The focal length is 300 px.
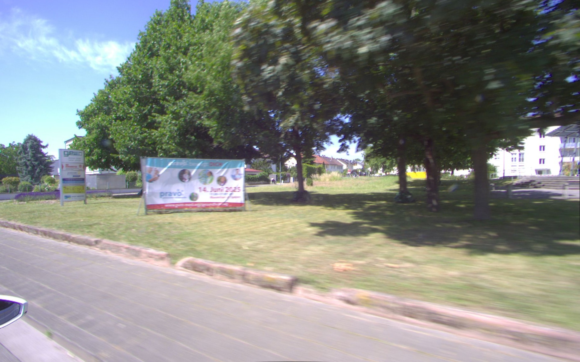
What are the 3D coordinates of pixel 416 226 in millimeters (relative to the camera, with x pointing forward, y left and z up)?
(8298, -3533, -1072)

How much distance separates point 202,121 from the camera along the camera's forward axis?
50.1ft

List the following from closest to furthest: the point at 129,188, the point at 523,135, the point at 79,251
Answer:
the point at 523,135 < the point at 79,251 < the point at 129,188

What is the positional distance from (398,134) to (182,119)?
34.5ft

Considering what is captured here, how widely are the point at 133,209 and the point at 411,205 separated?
13065 millimetres

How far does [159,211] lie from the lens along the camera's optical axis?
10478 mm

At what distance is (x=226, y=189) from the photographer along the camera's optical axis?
37.0 feet

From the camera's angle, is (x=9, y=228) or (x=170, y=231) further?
(x=9, y=228)

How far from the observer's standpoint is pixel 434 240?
605 centimetres

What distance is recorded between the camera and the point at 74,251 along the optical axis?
20.9ft

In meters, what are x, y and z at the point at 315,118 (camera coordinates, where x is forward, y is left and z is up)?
(7.35, -0.62, 1.63)

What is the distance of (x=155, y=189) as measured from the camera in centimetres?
1041

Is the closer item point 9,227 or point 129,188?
point 9,227

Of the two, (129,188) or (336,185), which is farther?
(129,188)

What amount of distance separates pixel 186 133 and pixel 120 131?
4.28 meters

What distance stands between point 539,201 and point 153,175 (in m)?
16.0

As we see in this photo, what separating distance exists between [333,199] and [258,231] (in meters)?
11.1

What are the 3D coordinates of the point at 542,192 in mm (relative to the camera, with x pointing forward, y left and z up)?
(18217, -15507, -345)

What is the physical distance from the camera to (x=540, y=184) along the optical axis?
75.7 ft

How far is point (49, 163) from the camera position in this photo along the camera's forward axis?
7128cm

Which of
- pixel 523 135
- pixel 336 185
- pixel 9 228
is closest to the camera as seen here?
pixel 523 135

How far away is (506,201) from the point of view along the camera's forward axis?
13402 millimetres

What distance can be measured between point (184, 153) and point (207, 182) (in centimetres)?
534
